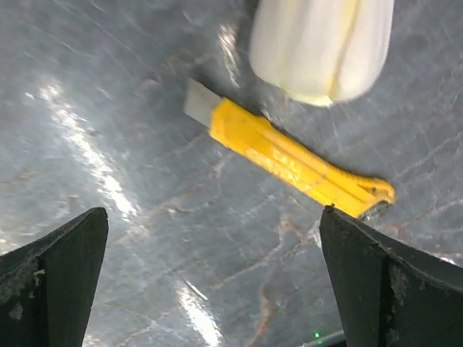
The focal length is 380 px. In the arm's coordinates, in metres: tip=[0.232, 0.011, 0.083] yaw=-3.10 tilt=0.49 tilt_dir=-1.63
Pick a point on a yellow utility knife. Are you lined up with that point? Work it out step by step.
Yellow utility knife: pixel (246, 133)
Spot straight below the gripper: (205, 153)
Offset right in the image ≈ 0.023 m
Offset up in the image ≈ 0.015 m
Image right, in the arm's axes = (cos(yaw), sin(yaw)) = (cos(-3.10), sin(-3.10)) = (-0.999, -0.042)
Image up, in the arm's axes = (-sin(yaw), cos(yaw)) = (0.042, -0.999)
Move = offset right · image right + offset up · image up = 0.023 · (-0.999, -0.042) + 0.015 · (0.042, -0.999) = (-0.022, -0.016) m
Goal = tip + move = (0.232, 0.011) + (-0.022, -0.016) = (0.210, -0.005) m
Distance to move = √((-0.022)² + (-0.016)²) = 0.027 m
Lined up (within 0.02 m)? 0.027 ≥ 0.02, so no
